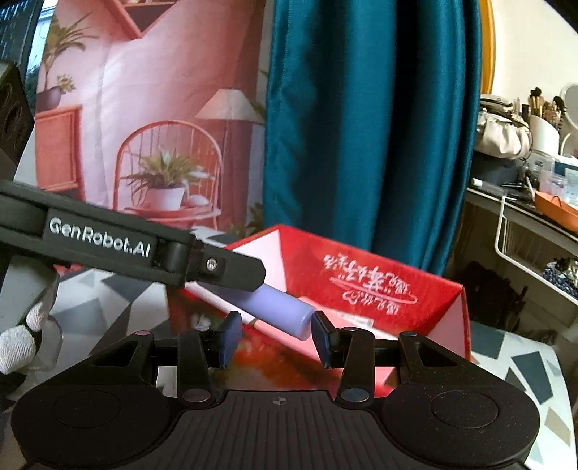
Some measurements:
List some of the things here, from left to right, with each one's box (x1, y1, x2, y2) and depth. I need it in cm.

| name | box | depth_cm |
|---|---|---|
| red cardboard box | [187, 225, 470, 396] | 38.7 |
| teal curtain | [263, 0, 481, 274] | 38.2 |

